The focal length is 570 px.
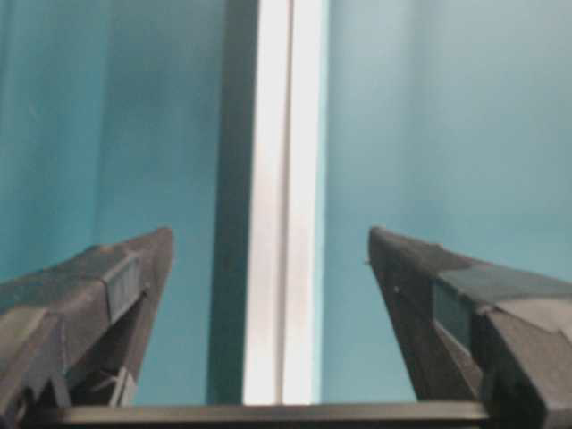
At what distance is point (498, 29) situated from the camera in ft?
1.128

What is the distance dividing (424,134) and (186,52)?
0.157 meters

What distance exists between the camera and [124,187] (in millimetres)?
347

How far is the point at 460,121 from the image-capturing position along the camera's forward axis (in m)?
0.341

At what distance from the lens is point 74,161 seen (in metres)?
0.341

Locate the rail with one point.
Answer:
(285, 223)

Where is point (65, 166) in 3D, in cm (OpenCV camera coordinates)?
(-12.4, -2.6, 33.6)

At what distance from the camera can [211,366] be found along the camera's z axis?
1.066 ft

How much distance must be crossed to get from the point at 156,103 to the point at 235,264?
4.50 inches

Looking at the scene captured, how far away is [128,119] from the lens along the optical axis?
35.5cm

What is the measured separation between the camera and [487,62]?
13.47 inches

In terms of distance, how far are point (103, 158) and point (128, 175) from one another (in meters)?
0.019

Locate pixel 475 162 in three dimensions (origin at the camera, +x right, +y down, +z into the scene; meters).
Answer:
(0.118, -0.029, 0.336)

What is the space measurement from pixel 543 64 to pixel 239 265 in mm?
217

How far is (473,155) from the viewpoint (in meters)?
0.337
